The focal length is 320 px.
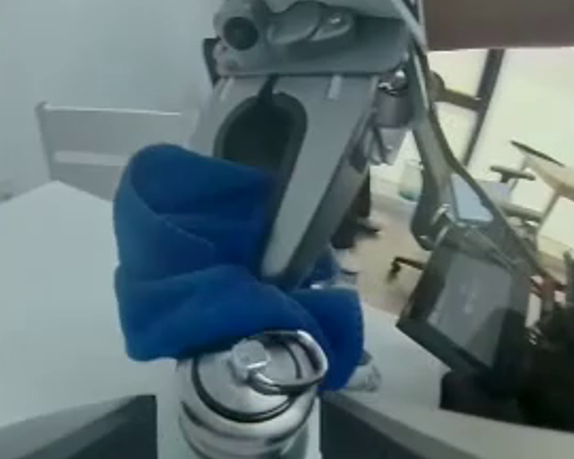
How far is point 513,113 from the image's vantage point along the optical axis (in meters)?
2.07

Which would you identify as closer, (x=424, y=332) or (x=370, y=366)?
(x=424, y=332)

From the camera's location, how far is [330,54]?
0.13 m

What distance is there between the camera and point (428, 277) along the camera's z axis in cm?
22.0

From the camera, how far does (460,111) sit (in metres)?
2.20

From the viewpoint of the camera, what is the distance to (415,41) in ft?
0.42

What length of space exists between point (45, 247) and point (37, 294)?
0.261 ft

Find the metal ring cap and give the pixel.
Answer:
(254, 381)

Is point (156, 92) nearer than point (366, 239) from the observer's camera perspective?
Yes

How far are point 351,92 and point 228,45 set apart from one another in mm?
63

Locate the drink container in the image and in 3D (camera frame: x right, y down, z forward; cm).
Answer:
[247,423], at (-1.2, 6.9, 10.3)

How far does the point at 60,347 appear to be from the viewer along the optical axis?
22.1cm

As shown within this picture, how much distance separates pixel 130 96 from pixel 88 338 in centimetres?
174.4

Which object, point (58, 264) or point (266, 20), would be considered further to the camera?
point (58, 264)

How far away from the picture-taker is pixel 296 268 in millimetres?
131

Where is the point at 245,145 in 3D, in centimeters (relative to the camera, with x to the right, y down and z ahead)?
(-2.1, -4.5, 16.6)

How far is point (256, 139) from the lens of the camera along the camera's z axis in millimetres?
165

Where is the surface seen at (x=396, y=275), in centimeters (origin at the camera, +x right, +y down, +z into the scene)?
(63.7, 26.2, 183.7)

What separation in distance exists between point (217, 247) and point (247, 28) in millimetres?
98
